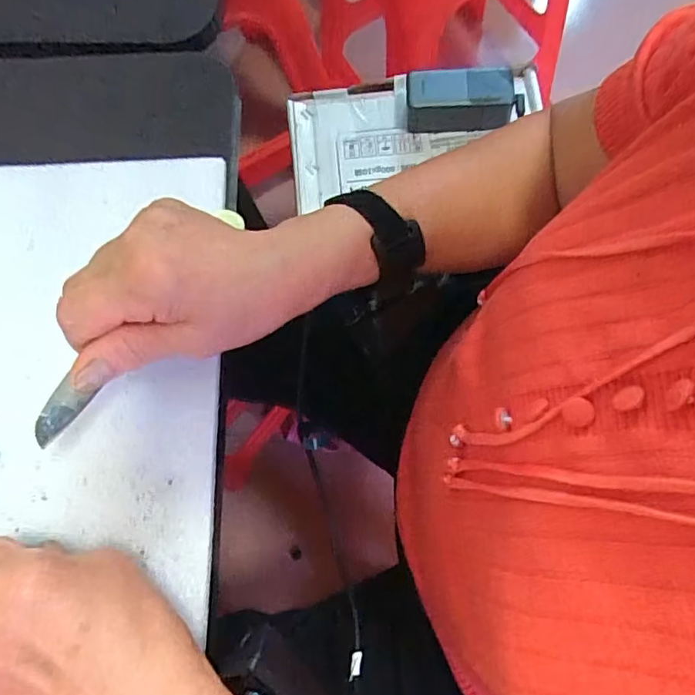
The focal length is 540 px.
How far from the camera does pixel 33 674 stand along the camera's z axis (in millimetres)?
222

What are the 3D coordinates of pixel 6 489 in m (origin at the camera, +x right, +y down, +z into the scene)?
(-0.191, 0.080, 0.317)

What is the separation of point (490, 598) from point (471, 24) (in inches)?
51.15

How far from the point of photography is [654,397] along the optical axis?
7.83 inches

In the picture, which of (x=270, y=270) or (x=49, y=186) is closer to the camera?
(x=270, y=270)

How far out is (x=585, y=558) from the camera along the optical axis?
20.2 centimetres

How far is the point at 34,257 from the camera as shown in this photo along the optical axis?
1.221 ft

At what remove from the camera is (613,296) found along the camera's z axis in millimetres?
225

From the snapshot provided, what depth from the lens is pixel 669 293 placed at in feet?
0.675

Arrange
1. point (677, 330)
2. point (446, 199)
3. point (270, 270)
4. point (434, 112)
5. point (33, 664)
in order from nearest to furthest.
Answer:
point (677, 330), point (33, 664), point (270, 270), point (446, 199), point (434, 112)

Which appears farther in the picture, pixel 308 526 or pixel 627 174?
pixel 308 526

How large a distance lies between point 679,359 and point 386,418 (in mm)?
369

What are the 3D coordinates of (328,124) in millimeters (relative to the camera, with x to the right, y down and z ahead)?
(-23, -292, 708)

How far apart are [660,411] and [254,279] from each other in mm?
197

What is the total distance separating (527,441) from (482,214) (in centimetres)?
16.6

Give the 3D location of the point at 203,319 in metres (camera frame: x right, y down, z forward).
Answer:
(-0.070, -0.014, 0.269)

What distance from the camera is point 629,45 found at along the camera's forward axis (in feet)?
6.106

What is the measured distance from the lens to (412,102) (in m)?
0.662

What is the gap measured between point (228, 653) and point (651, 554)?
0.445 meters

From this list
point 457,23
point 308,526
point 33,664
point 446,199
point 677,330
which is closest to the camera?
point 677,330

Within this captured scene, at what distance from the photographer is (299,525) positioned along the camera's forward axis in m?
1.025

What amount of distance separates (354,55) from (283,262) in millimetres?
1111

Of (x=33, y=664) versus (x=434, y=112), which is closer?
(x=33, y=664)
